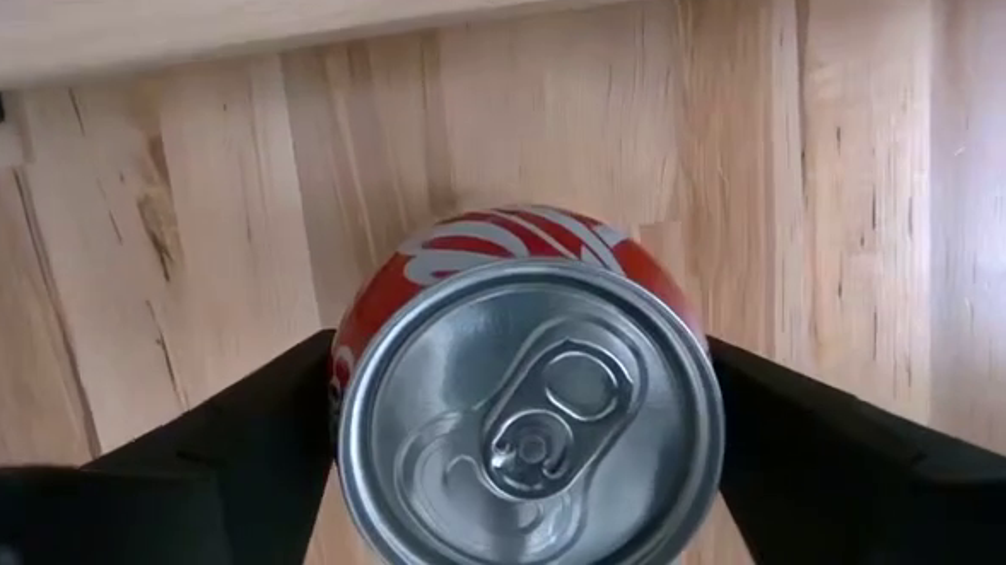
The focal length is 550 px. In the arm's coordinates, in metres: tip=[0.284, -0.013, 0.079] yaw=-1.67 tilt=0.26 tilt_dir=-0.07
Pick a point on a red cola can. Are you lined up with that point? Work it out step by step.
Red cola can: at (526, 398)
Where the gripper would land: (526, 351)
Gap right in the image ≈ -0.003 m
Gap up in the image ≈ 0.002 m
Image right, in the arm's axes = (cos(yaw), sin(yaw)) = (cos(-1.67), sin(-1.67)) = (-0.099, -0.995)
Image up, in the arm's axes = (-sin(yaw), cos(yaw)) = (0.995, -0.099)
Move = gap right · image right + gap up · image up = -0.003 · (-0.099, -0.995) + 0.002 · (0.995, -0.099) = (0.002, 0.003) m
Goal = tip + move = (0.284, -0.013) + (0.002, 0.003) = (0.286, -0.010) m
Distance to move = √(0.002² + 0.003²) = 0.004 m
Lined up (within 0.02 m)? 0.004 < 0.02, so yes
